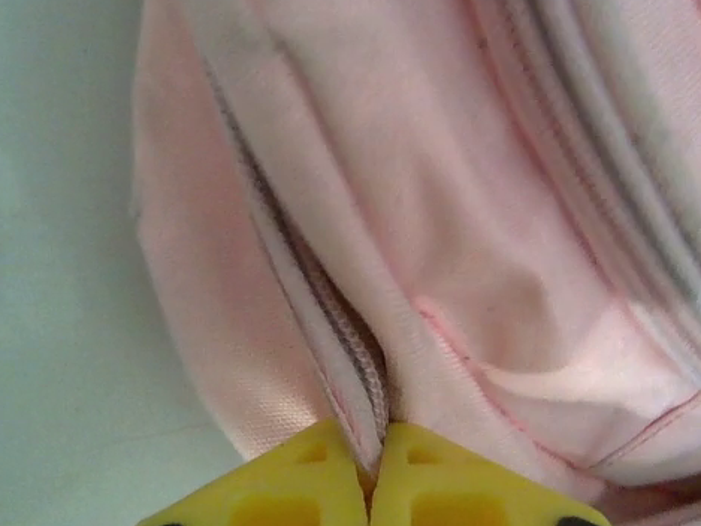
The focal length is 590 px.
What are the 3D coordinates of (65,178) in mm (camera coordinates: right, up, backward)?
(-61, 18, -126)

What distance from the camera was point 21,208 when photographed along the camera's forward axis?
12.1 cm

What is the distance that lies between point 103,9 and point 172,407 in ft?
0.30

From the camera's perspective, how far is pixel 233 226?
111mm

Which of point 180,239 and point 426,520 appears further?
point 180,239

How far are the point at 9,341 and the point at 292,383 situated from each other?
0.06 metres

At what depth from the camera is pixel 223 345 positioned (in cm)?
11.8

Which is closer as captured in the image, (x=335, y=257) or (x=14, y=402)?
(x=335, y=257)

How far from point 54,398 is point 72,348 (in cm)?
1.1

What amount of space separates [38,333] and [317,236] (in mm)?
73

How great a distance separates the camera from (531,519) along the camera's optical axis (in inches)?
2.53

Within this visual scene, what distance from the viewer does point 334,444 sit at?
0.278ft

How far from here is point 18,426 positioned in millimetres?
121

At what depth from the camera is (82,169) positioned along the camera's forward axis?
0.13m

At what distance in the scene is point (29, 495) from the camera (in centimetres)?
12.2

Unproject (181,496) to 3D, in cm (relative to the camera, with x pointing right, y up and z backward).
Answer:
(-4.0, -5.5, -14.0)

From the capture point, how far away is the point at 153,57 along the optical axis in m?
0.11

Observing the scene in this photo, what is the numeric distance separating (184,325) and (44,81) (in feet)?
0.20

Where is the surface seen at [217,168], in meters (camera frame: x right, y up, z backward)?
(-0.025, 0.018, -0.109)

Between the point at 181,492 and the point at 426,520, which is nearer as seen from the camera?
the point at 426,520
